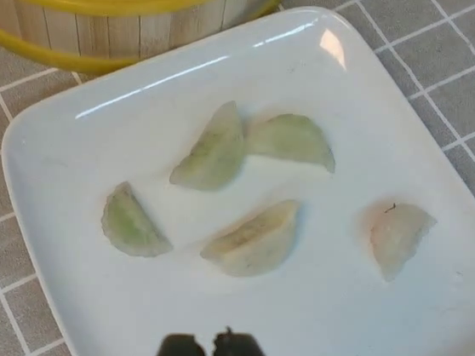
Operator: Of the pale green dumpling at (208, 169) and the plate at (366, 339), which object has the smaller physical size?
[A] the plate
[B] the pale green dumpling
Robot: [B]
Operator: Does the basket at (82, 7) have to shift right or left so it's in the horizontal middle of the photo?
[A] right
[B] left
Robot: [A]
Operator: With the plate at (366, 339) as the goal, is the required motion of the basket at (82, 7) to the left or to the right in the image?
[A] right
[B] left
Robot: [A]
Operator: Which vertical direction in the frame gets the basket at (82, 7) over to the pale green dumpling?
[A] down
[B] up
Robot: [A]
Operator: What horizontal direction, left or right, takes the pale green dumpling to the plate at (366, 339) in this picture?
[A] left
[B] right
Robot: [B]
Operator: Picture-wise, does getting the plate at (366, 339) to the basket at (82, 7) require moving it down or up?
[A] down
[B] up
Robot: [B]
